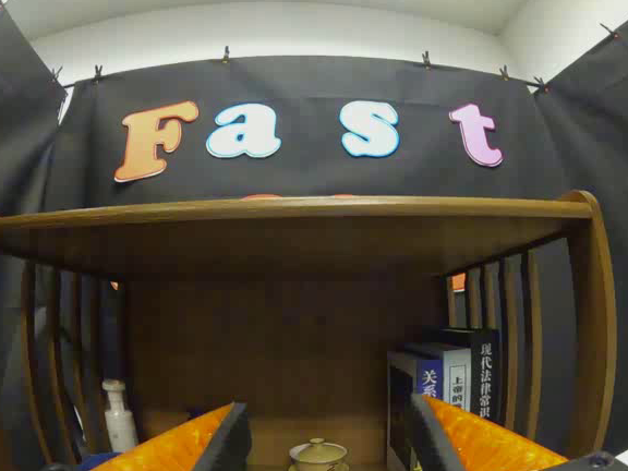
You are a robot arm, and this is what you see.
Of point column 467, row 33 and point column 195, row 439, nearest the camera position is point column 195, row 439.
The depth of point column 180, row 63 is 116.4 centimetres.
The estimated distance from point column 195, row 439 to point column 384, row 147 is 102.3 centimetres.
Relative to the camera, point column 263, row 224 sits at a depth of 24.8 centimetres.
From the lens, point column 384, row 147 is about 101.7 centimetres away.
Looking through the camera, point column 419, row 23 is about 182.2 centimetres away.
